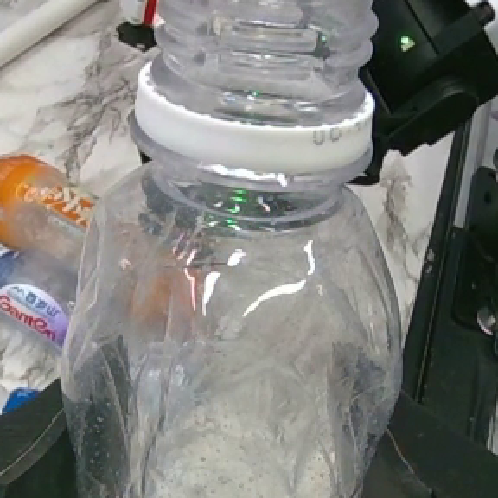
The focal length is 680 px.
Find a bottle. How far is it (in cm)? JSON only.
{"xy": [31, 289], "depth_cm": 44.7}
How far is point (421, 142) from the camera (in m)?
0.393
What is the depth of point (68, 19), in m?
0.674
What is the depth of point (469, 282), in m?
0.606
